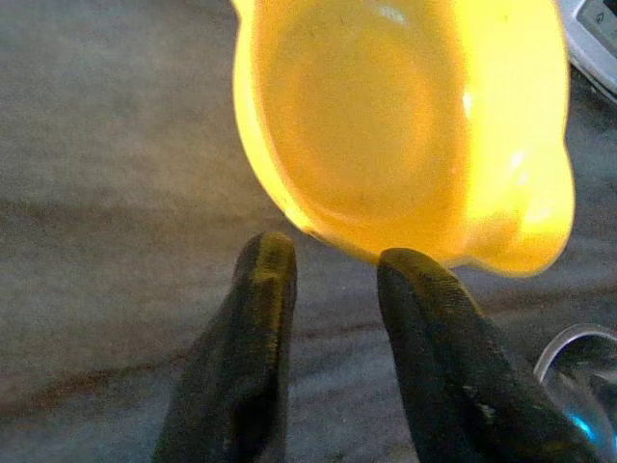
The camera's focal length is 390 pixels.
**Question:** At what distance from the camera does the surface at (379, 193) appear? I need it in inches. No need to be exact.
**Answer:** 6 inches

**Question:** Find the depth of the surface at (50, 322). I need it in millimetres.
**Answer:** 96 millimetres

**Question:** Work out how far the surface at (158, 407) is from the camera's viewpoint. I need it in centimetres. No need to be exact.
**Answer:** 10 centimetres

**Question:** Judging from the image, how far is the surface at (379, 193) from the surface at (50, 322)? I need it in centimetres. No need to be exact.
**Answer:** 12 centimetres

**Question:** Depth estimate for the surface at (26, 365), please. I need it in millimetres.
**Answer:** 91 millimetres

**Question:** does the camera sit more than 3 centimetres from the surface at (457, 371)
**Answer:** Yes

